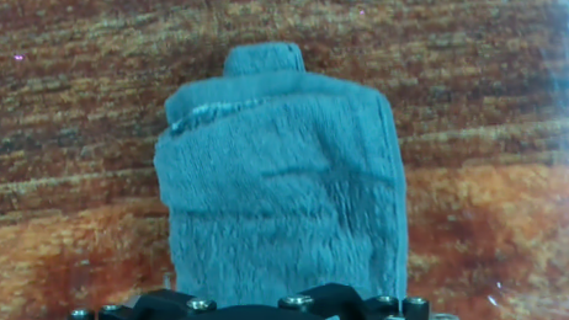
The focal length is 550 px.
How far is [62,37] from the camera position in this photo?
300 mm

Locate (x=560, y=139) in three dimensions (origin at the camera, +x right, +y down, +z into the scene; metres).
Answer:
(0.160, -0.012, 0.335)

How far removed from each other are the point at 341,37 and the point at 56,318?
8.90 inches

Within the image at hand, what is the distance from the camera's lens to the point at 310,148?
0.927ft

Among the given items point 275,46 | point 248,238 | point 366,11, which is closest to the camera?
point 248,238

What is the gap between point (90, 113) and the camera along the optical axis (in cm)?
30.5

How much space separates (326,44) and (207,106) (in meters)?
0.09

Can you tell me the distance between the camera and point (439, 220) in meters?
0.33

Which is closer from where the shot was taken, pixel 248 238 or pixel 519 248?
pixel 248 238

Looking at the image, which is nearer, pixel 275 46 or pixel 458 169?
pixel 275 46

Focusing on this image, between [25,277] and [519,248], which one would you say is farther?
[519,248]

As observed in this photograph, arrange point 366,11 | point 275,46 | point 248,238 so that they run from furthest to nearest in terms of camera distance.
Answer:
1. point 366,11
2. point 275,46
3. point 248,238

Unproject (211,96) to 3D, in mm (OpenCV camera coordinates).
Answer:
(-36, -31, 268)

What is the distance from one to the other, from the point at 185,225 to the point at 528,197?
0.660 feet

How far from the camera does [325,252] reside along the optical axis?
0.939 feet

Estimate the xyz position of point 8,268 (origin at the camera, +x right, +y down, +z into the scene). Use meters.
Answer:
(-0.154, 0.061, 0.304)

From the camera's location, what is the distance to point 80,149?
1.001 ft

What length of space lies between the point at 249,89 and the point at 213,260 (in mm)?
86

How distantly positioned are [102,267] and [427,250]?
0.19m

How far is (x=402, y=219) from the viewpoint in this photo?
290mm

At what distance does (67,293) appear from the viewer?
30.8 centimetres

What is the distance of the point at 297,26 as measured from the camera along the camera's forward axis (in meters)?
0.31

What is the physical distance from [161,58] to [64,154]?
0.08m
